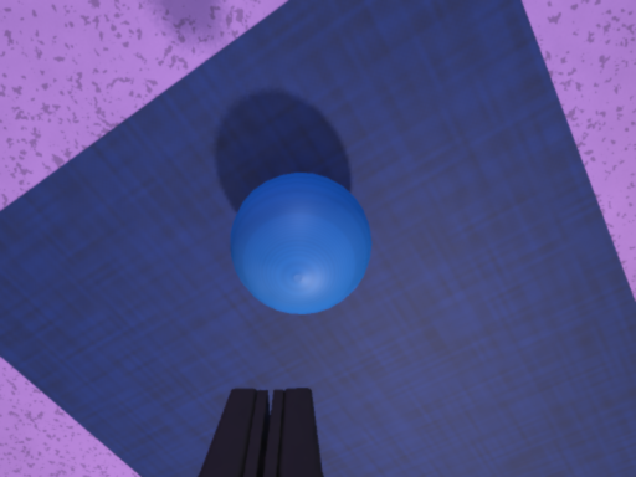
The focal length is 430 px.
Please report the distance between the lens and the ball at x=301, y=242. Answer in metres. Its depth is about 0.145 m.
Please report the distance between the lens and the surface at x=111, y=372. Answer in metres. Its depth is about 0.238 m.
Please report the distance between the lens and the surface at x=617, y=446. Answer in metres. Its depth is about 0.261 m.
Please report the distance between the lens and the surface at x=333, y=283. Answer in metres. Its depth is about 0.152 m.
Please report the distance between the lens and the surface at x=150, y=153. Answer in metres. Its depth is about 0.187 m.
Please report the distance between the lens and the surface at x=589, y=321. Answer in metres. Its depth is about 0.223 m.
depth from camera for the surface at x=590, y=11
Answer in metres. About 0.164 m from the camera.
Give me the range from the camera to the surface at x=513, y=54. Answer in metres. 0.170 m from the camera.
